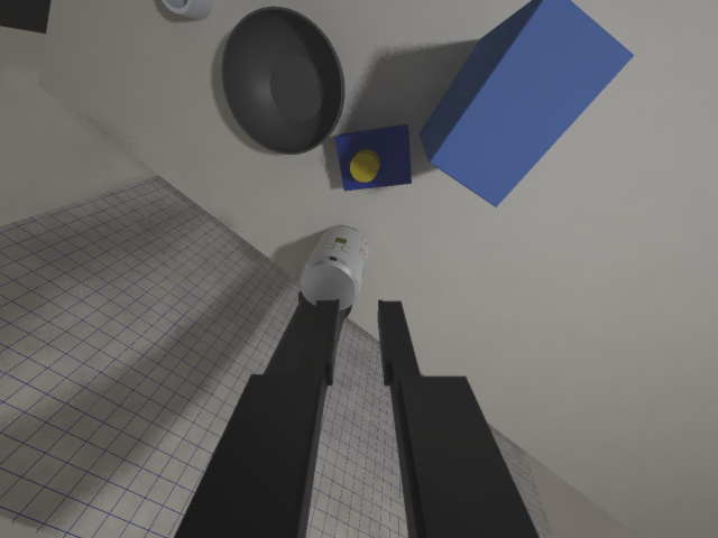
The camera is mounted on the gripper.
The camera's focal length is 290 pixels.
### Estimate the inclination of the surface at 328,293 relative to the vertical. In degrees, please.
90 degrees

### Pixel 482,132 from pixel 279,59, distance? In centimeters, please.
26 cm

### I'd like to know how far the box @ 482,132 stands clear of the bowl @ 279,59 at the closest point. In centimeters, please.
9 cm

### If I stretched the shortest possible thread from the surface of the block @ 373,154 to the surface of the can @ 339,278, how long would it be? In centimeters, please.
6 cm

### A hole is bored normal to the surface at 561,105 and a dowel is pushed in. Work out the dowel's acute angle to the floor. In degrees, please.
90 degrees

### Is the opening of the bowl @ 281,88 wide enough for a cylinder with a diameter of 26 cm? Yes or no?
No

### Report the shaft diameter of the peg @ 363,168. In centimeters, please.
3 cm

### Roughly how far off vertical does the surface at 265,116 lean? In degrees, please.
47 degrees

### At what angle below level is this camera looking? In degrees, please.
58 degrees

